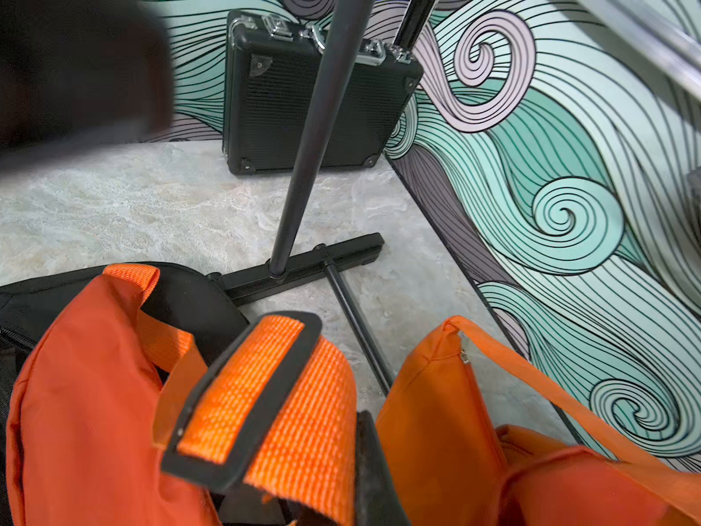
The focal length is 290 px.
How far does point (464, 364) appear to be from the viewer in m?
0.280

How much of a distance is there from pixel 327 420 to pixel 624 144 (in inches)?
21.04

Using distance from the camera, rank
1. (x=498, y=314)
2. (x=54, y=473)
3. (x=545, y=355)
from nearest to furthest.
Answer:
(x=54, y=473), (x=545, y=355), (x=498, y=314)

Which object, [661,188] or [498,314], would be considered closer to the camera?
[661,188]

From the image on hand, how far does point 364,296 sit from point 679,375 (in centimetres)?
44.4

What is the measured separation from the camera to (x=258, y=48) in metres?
0.348

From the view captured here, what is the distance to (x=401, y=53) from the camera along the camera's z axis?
0.461 meters

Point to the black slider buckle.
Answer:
(204, 473)

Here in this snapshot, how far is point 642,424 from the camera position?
0.457m

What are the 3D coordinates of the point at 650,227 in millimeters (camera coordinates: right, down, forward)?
(403, -44, 402)

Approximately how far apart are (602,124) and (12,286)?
2.397 ft

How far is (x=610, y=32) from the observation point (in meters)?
0.386

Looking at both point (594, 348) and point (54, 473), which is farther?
point (594, 348)

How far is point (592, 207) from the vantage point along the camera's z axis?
448 mm

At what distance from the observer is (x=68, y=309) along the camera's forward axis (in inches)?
8.87

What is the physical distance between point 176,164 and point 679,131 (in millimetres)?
687

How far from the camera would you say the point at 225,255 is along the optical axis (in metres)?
0.425

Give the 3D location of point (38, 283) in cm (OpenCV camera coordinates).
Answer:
(-31.8, 1.9, 29.3)
